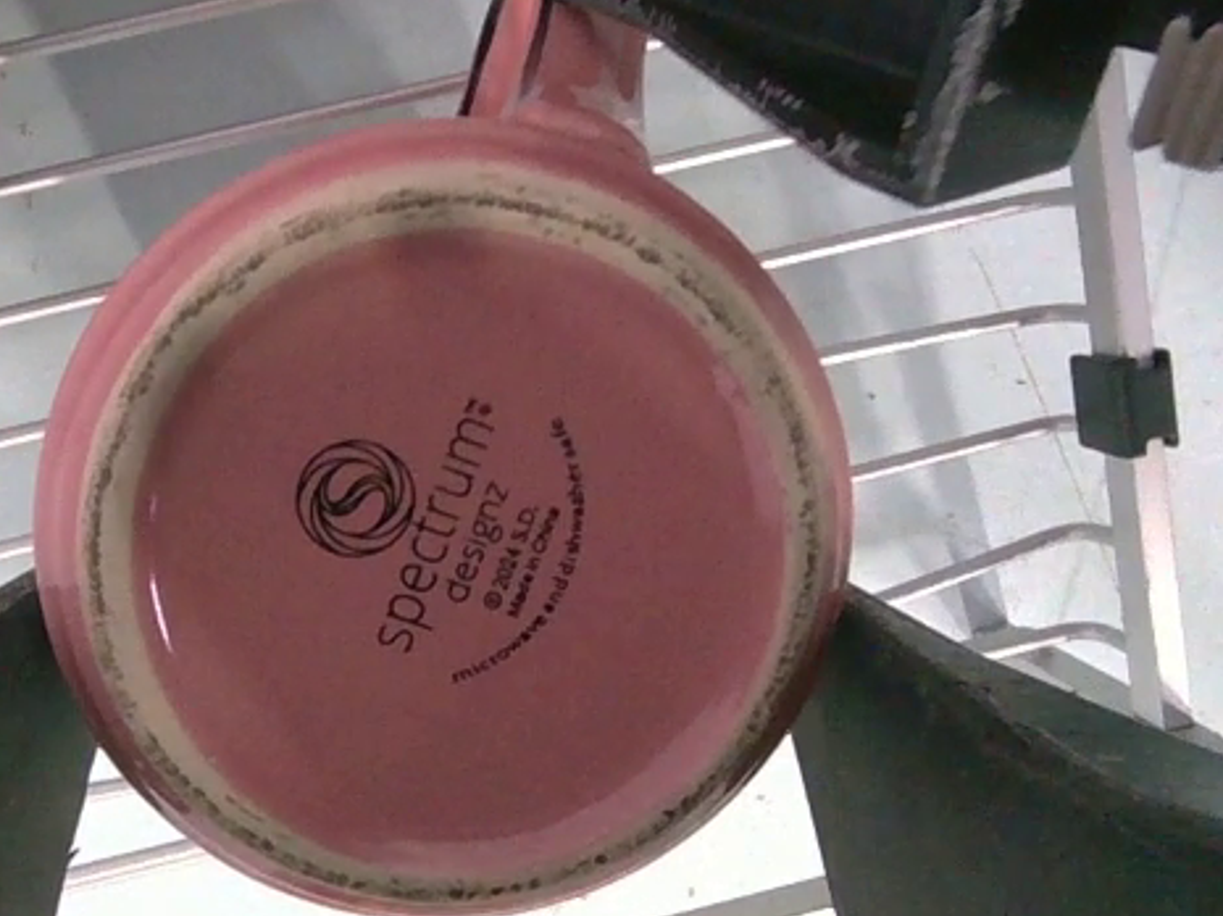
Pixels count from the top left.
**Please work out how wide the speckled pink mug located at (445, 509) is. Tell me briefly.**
The speckled pink mug located at (445, 509) has a width of 8.0 centimetres.

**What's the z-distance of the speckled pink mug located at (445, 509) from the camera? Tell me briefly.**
The speckled pink mug located at (445, 509) sits 11.2 centimetres from the camera.

